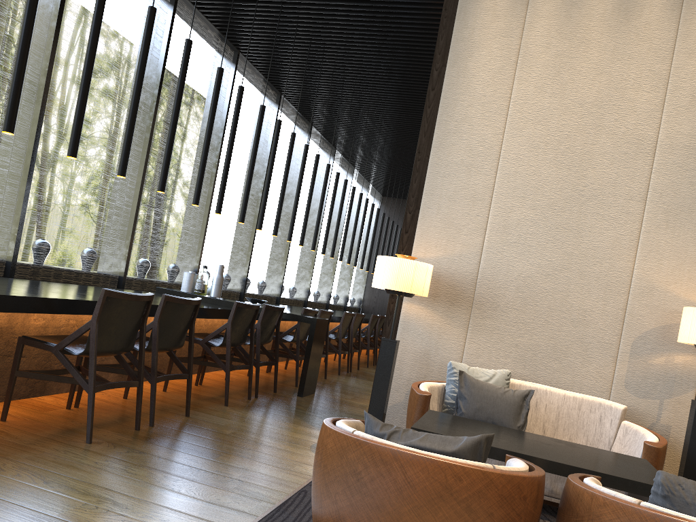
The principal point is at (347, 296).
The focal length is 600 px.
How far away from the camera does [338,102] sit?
9232mm

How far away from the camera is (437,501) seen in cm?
175

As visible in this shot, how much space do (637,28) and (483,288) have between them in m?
1.96

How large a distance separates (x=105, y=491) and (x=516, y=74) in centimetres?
357

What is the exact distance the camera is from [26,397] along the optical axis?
3.86 metres

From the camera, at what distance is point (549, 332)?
13.1 feet

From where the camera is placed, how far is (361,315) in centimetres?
845

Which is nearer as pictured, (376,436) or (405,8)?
(376,436)

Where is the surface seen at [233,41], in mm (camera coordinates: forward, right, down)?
(7656, -1457, -3252)

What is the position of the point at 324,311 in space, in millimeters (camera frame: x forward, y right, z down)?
(6860, -267, 171)

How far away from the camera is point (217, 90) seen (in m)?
5.42

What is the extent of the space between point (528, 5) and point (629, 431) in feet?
9.47

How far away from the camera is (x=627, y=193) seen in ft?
12.8

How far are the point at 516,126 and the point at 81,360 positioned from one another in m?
3.25

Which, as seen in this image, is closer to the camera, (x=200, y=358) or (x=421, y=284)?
(x=421, y=284)

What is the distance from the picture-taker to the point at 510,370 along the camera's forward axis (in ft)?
13.2

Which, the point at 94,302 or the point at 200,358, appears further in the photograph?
the point at 200,358

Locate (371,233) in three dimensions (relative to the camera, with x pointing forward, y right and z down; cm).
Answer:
(1646, 64, -173)

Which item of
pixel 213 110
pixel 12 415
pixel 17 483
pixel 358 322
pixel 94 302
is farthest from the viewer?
pixel 358 322

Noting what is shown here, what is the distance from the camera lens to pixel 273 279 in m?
10.5

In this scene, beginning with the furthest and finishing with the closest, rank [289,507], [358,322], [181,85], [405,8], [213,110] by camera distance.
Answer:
[358,322], [405,8], [213,110], [181,85], [289,507]

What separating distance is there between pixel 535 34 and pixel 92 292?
12.0ft

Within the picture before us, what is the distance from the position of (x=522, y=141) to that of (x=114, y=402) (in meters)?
3.33
